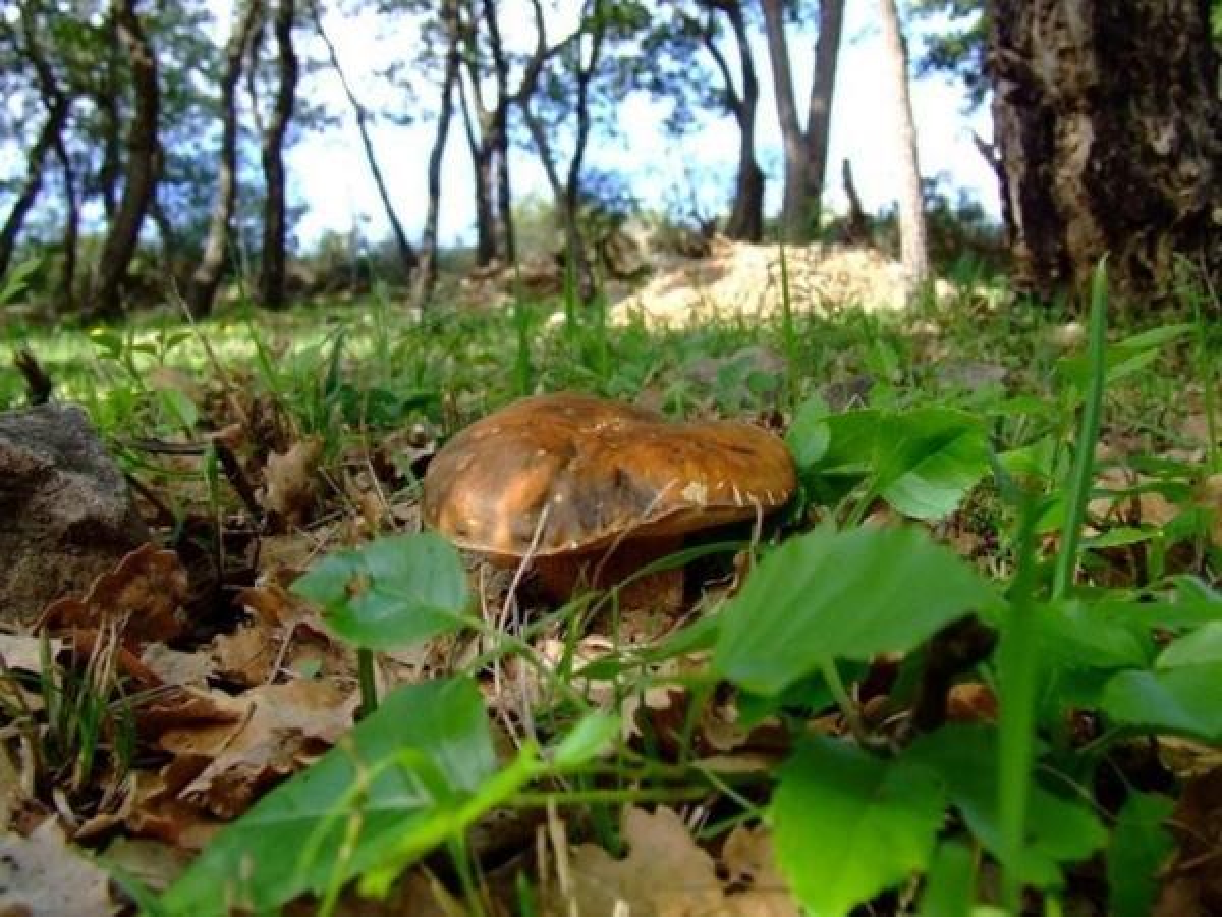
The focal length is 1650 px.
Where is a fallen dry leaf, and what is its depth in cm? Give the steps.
Position in the image: (263, 742)
Opposite edges: (180, 793), (353, 693)
Apparent size = √((353 - 180)² + (793 - 693)²) = 200 px
Real size ≈ 5.1 cm
Distance from the camera = focal length × real size / apparent size = 1650 × 5.1 / 200 = 42.1 cm
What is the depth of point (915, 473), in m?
0.470
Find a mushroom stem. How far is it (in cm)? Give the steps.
Position in the image: (618, 571)
Opposite edges: (536, 571), (681, 573)
Apparent size = √((681 - 536)² + (573 - 571)²) = 145 px
Real size ≈ 4.5 cm
Distance from the camera = focal length × real size / apparent size = 1650 × 4.5 / 145 = 51.2 cm
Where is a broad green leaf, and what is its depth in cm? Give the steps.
Position in the image: (842, 604)
Opposite edges: (717, 642), (970, 567)
Apparent size = √((970 - 717)² + (642 - 567)²) = 264 px
Real size ≈ 4.8 cm
Distance from the camera = focal length × real size / apparent size = 1650 × 4.8 / 264 = 30.0 cm
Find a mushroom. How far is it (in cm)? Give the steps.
Position in the image: (599, 488)
Opposite edges: (424, 496), (795, 479)
Apparent size = √((795 - 424)² + (496 - 479)²) = 371 px
Real size ≈ 11.1 cm
Distance from the camera = focal length × real size / apparent size = 1650 × 11.1 / 371 = 49.4 cm
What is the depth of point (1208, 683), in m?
0.340
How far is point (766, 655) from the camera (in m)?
0.304
